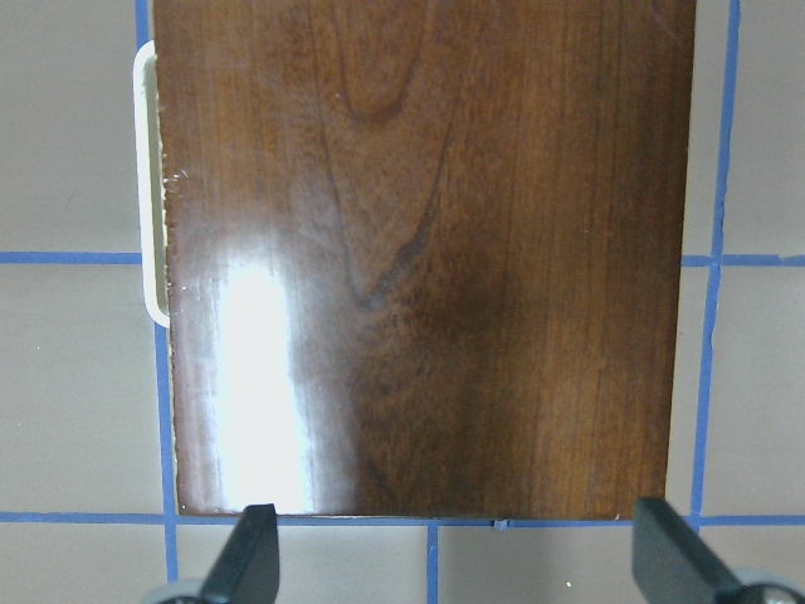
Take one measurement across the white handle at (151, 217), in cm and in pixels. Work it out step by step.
Physical size ≈ 16.8 cm
Edge pixels: (143, 46), (156, 322)
Apparent size = √((156 − 143)² + (322 − 46)²) = 276 px
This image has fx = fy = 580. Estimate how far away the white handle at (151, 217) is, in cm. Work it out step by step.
Distance from the camera = focal length × physical size ÷ apparent size = 580 × 16.8 ÷ 276 = 35.3 cm
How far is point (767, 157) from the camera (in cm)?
49.4
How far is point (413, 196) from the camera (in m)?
0.289
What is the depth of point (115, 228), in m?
0.499
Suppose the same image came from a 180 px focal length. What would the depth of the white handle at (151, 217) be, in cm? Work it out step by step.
Distance from the camera = focal length × physical size ÷ apparent size = 180 × 16.8 ÷ 276 = 11.0 cm
